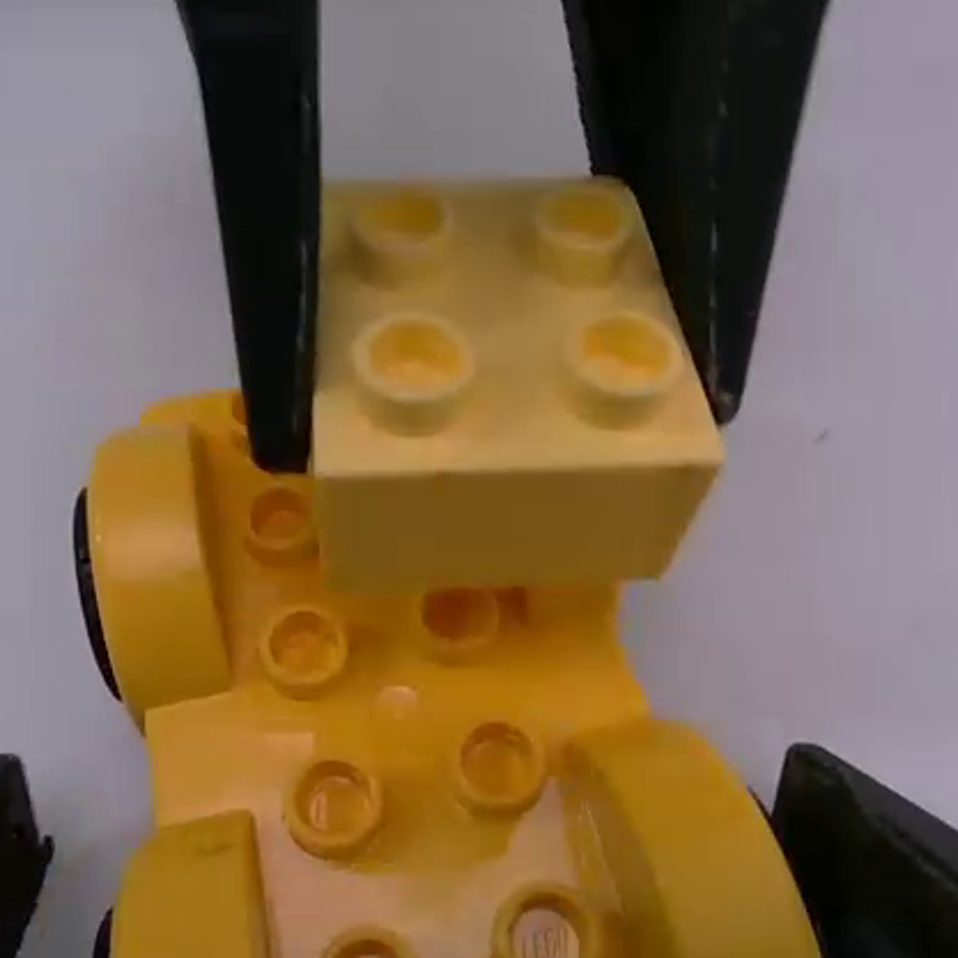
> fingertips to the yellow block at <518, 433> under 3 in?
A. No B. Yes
B
